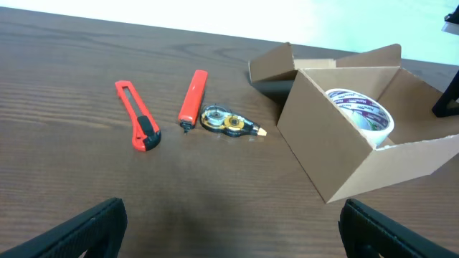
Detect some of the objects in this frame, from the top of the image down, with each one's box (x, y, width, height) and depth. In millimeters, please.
1. cardboard box: [278, 67, 181, 136]; 249 mm
2. red box cutter: [178, 70, 30, 63]; 299 mm
3. red box cutter: [115, 81, 46, 70]; 287 mm
4. white tape roll: [326, 89, 68, 57]; 298 mm

